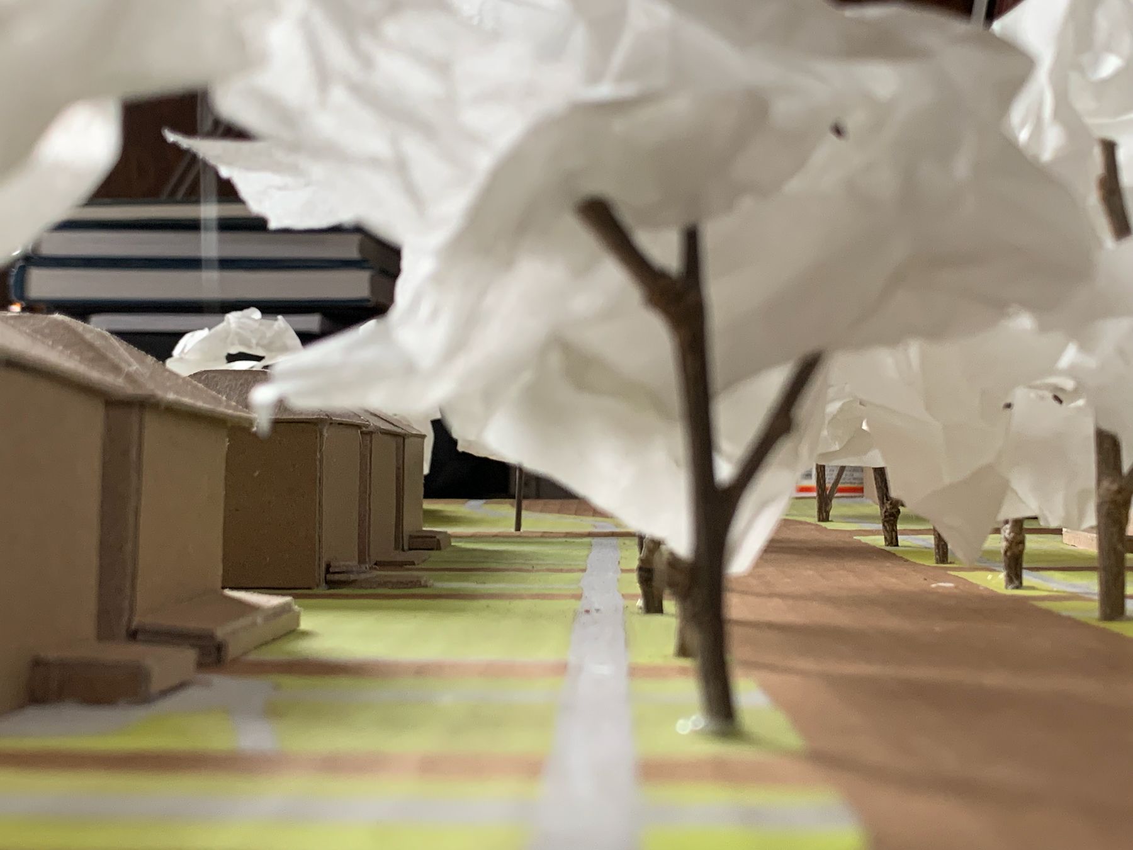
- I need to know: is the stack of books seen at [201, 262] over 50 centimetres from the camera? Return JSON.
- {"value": true}
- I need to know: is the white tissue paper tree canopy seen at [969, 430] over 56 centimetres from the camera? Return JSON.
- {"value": false}
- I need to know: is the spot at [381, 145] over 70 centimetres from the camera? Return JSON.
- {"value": false}
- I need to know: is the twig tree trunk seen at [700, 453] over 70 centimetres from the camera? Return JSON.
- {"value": false}
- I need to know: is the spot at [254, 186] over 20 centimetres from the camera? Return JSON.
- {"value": true}
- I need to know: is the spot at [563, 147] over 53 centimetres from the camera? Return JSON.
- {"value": false}
